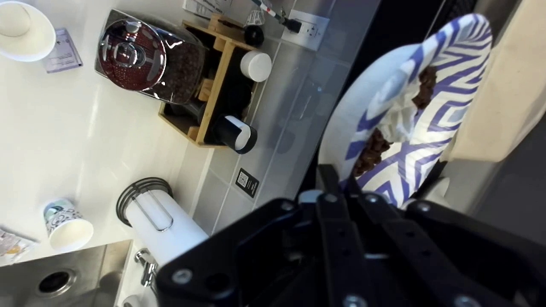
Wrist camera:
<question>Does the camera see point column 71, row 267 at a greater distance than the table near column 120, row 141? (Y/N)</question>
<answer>Y</answer>
